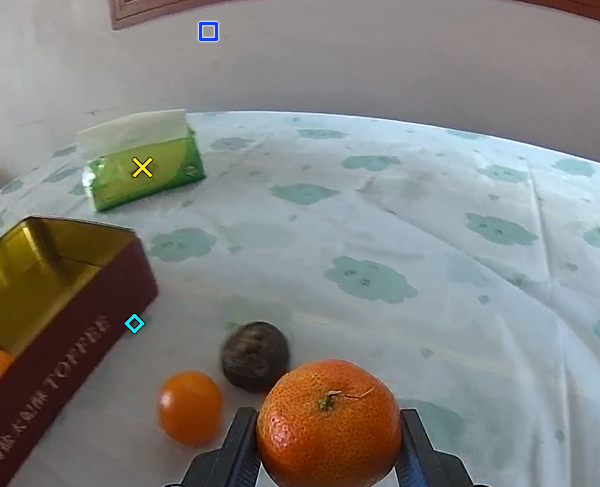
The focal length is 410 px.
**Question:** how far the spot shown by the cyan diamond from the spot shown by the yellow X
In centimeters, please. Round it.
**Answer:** Looks like 21 cm.

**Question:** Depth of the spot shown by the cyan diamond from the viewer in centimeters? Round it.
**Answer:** 27 cm.

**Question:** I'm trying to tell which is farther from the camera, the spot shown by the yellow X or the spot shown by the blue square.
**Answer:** My answer is the spot shown by the blue square.

